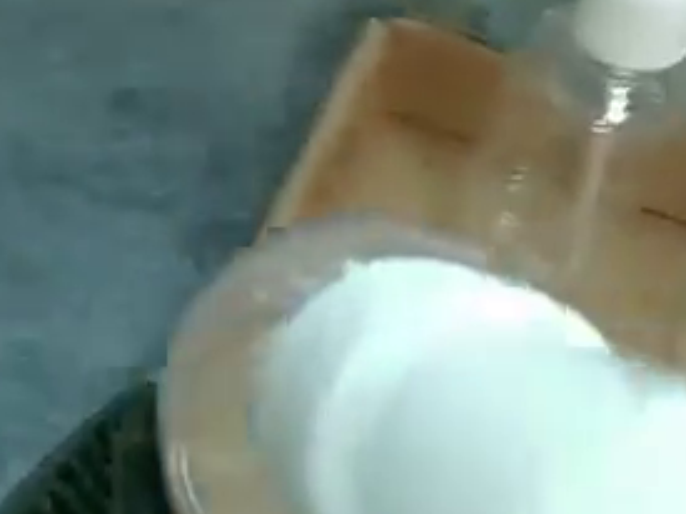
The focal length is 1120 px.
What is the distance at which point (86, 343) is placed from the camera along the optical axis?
0.955 feet

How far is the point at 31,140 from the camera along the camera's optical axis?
313mm

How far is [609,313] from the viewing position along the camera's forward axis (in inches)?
11.76

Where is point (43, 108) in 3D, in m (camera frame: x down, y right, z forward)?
(-0.042, -0.084, 0.317)

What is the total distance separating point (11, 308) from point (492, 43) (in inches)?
6.14

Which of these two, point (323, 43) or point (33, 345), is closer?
point (33, 345)

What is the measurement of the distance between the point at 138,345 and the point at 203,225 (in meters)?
0.04

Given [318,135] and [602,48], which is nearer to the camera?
[602,48]

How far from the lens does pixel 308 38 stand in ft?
1.09

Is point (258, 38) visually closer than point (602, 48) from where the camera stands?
No

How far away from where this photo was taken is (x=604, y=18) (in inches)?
8.06

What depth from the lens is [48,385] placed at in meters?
0.29

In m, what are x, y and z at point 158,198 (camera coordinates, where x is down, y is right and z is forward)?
(-0.016, -0.050, 0.308)

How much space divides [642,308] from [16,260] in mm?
166

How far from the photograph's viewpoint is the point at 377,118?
31.5cm

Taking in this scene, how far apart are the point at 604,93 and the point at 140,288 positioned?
0.447 ft

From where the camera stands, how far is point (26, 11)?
330 millimetres

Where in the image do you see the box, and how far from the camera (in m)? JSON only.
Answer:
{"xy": [430, 91], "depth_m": 0.304}
